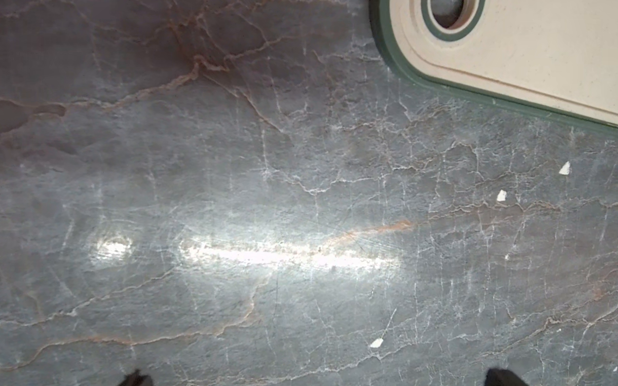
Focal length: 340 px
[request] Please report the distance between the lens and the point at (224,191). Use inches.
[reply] ~6.5 inches
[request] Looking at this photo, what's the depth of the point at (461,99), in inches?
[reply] ~6.7 inches
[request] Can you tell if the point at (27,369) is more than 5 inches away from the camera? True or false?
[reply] true
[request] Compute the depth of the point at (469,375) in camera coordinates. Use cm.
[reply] ~25.2 centimeters
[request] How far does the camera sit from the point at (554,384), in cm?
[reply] ~28.4 centimeters
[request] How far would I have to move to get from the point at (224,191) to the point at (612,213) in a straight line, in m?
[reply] ~0.269 meters
